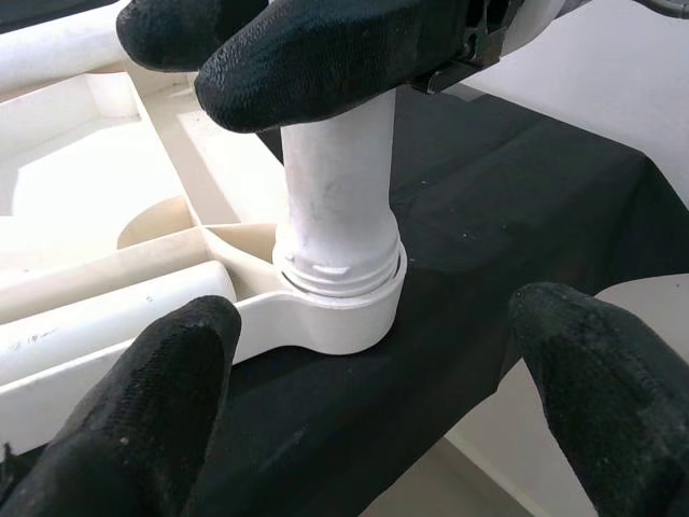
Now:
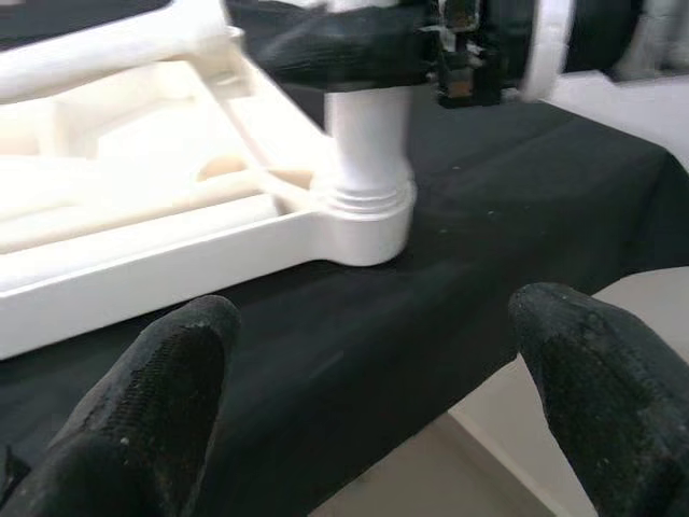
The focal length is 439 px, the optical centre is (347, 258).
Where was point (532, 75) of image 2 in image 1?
moved
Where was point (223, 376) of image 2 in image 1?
on the gripper
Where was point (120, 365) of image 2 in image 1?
on the gripper
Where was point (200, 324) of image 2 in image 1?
on the gripper
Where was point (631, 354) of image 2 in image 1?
on the gripper
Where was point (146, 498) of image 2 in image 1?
on the gripper
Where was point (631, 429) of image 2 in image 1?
on the gripper
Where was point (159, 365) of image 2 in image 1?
on the gripper
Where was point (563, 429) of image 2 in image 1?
on the gripper
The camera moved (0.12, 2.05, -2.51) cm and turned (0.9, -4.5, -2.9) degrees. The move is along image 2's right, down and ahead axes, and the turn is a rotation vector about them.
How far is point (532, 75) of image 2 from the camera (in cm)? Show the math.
Same point in image 1: it moved, so can't triangulate
Estimated depth: about 12.9 cm
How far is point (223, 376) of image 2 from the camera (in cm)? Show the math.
Same point in image 1: it moves with the camera, so can't triangulate
Estimated depth: about 8.1 cm
